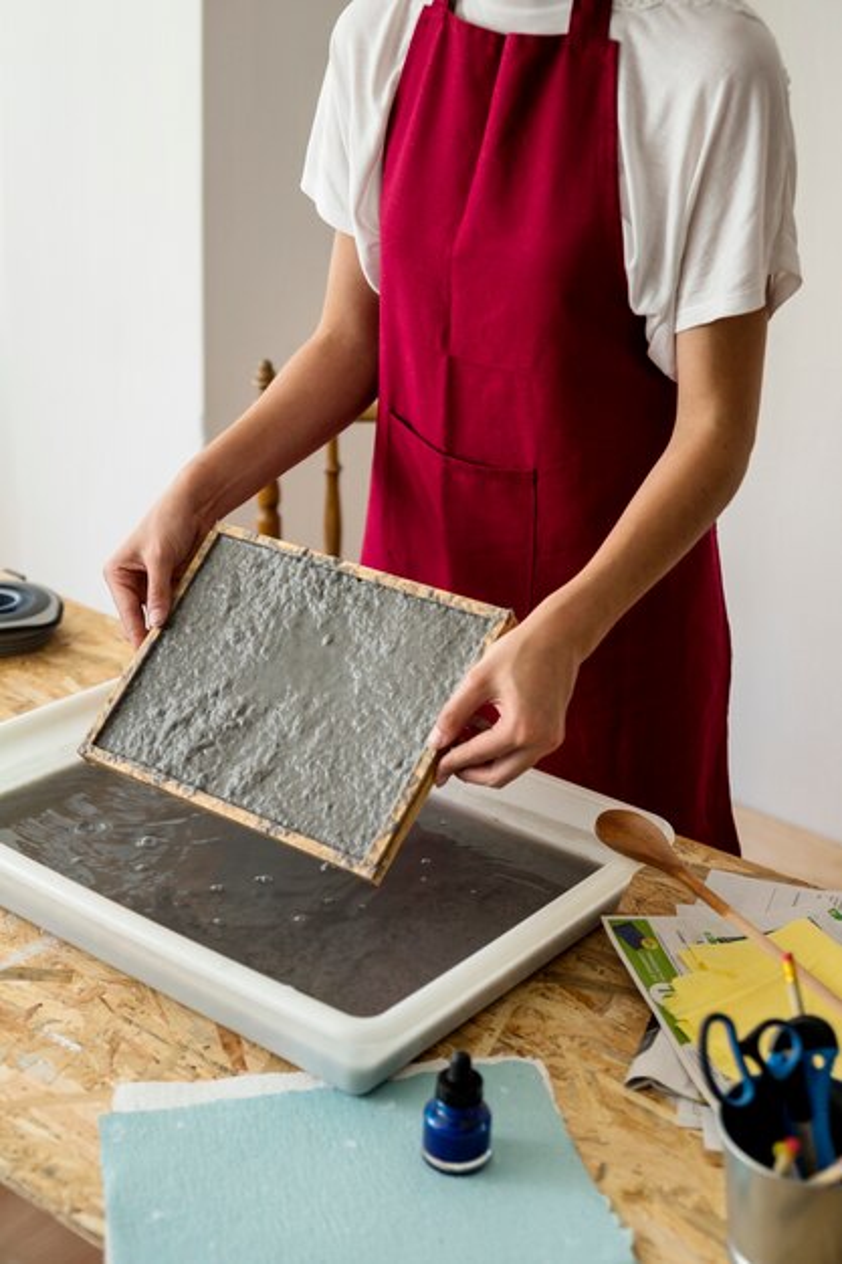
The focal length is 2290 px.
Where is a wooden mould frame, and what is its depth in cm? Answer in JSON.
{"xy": [265, 824], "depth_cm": 168.6}
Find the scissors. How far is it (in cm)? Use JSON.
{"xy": [756, 1048], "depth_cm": 139.9}
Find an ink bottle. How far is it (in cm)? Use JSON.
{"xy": [457, 1119], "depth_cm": 146.0}
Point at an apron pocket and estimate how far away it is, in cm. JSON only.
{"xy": [459, 521], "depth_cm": 202.7}
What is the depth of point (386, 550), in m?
2.109
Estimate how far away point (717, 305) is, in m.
1.813
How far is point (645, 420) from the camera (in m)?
1.973
